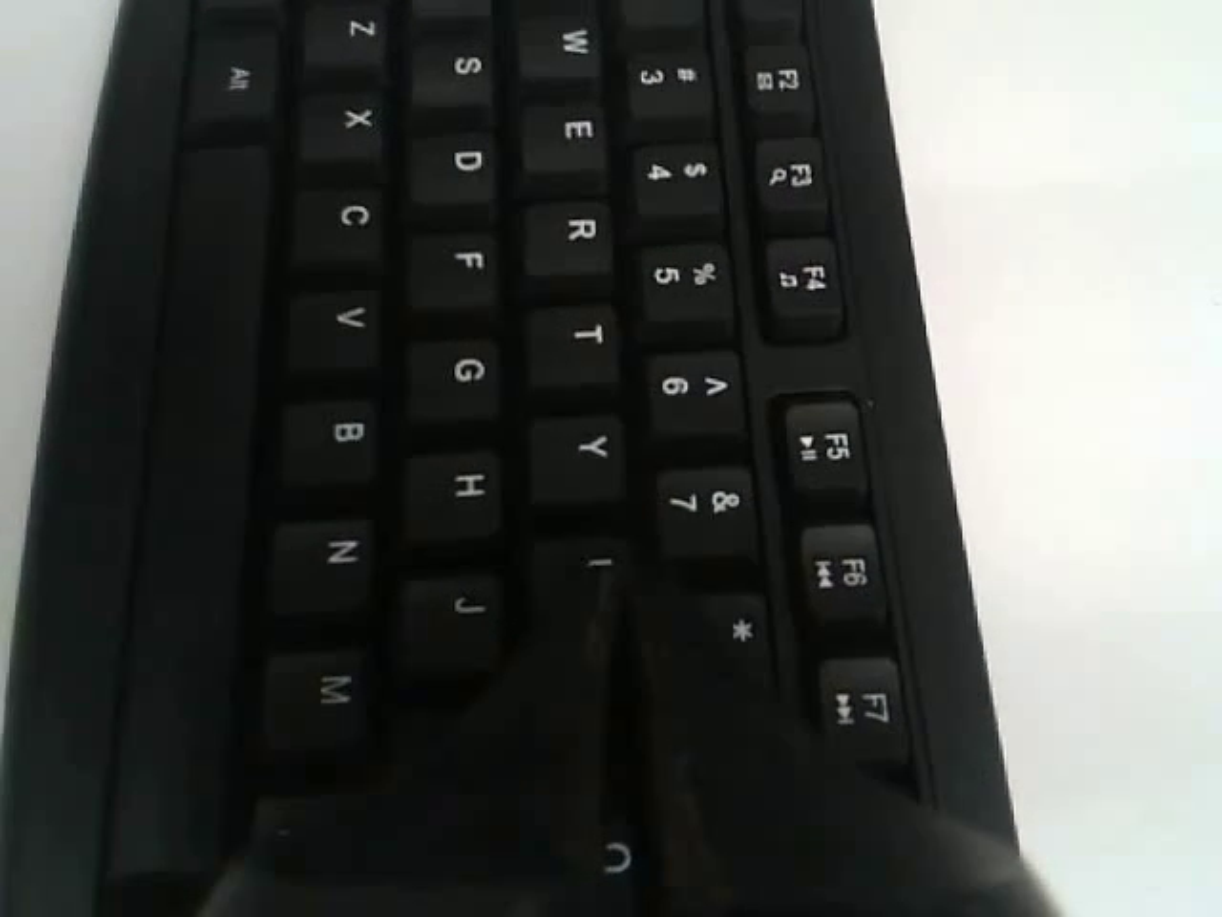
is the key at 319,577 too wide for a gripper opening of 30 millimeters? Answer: No.
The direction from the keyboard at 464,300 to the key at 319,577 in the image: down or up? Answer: down
